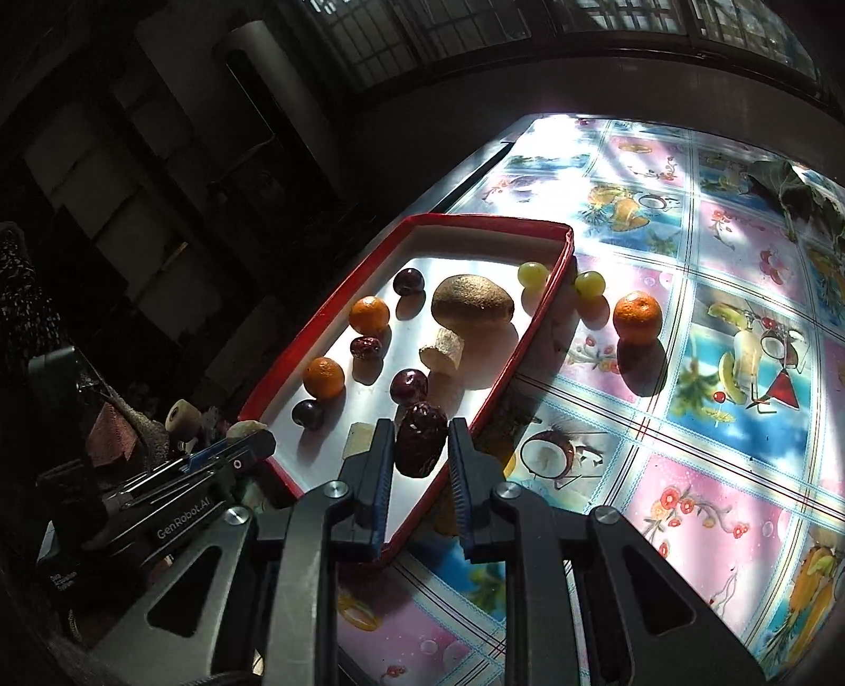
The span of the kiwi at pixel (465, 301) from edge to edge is 41 millimetres.
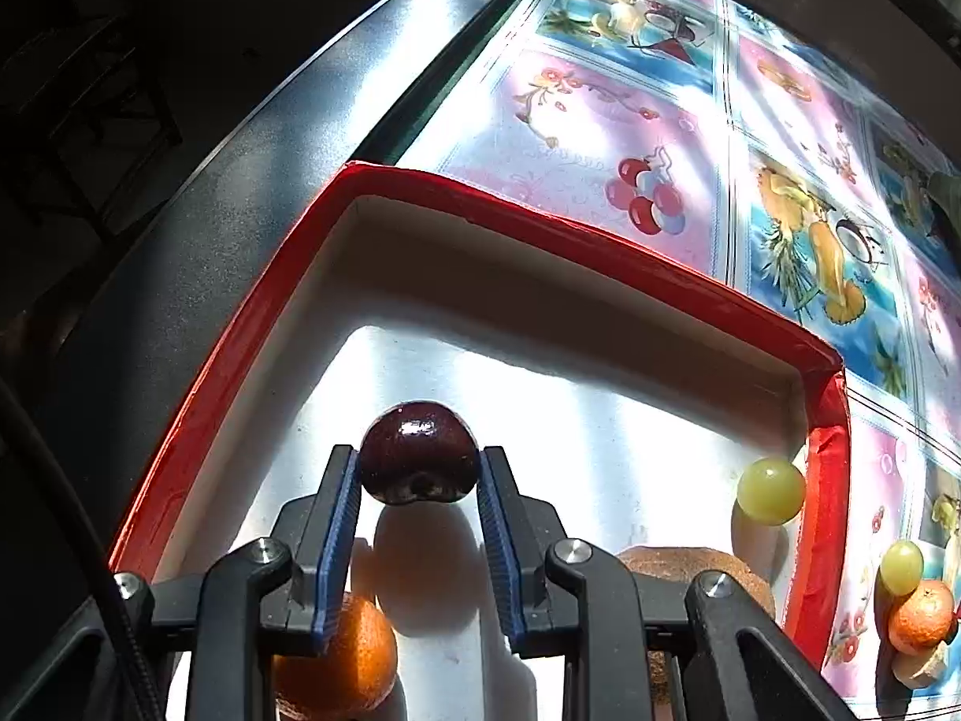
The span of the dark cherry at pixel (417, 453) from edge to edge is 29 millimetres.
